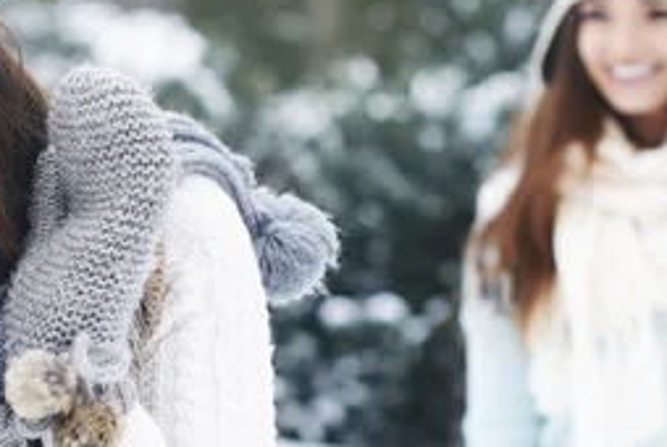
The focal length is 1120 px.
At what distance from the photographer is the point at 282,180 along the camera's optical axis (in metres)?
5.56

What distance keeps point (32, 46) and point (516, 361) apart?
6310 mm

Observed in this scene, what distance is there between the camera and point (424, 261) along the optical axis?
5083 millimetres

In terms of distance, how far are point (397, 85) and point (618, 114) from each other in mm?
3651

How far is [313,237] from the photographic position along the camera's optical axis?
4.81 feet

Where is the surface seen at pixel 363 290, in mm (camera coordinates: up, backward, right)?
(-307, -5150, 135)

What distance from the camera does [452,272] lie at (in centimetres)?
502

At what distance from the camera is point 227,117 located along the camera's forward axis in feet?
19.0

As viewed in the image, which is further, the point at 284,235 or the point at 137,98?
the point at 284,235

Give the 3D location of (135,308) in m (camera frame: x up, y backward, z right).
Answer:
(-0.09, -1.15, -0.21)

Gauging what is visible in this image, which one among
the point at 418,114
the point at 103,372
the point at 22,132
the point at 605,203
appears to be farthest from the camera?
the point at 418,114

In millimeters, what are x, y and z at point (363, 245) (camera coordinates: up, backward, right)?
(-103, -5124, 133)

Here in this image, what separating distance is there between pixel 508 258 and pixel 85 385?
3.19ft

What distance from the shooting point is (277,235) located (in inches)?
56.5

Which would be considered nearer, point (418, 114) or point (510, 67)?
point (418, 114)

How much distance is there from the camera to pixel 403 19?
8135mm

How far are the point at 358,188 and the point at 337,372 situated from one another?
850 millimetres

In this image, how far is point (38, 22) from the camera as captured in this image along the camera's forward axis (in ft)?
25.5

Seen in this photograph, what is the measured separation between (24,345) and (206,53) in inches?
244

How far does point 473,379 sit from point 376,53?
249 inches

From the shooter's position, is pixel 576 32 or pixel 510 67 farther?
pixel 510 67

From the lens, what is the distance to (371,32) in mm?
8176

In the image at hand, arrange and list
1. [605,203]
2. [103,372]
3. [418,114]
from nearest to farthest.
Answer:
[103,372] < [605,203] < [418,114]
